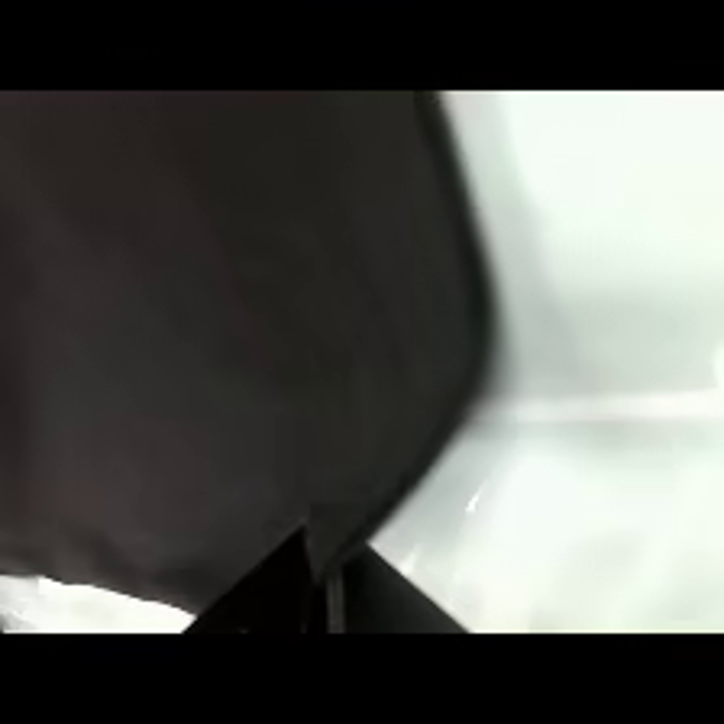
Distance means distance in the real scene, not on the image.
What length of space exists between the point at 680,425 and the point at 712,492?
17mm

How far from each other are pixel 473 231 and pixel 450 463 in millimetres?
64

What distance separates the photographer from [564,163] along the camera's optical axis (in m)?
0.14

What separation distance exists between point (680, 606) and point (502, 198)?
10.4 centimetres

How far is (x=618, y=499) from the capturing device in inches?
6.62

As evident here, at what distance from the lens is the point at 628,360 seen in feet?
0.49

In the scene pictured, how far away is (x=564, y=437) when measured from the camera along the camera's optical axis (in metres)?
0.17

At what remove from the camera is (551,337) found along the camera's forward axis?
155 mm

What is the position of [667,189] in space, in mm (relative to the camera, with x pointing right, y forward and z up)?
(60, 127, 36)

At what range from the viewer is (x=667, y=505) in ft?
0.53

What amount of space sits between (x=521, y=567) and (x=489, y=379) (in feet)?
0.19

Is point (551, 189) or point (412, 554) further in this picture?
point (412, 554)

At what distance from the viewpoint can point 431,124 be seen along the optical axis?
145 mm

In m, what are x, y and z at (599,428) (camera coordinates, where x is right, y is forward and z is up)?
(0.062, 0.161, -0.006)

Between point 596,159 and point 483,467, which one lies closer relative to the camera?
point 596,159

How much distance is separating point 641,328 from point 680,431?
0.02 metres

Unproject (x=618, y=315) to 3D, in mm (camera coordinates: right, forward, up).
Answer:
(59, 144, 17)

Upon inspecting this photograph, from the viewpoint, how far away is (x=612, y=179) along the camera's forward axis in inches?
5.18

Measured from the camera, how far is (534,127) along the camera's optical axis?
0.13 meters

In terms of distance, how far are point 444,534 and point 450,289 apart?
0.249ft
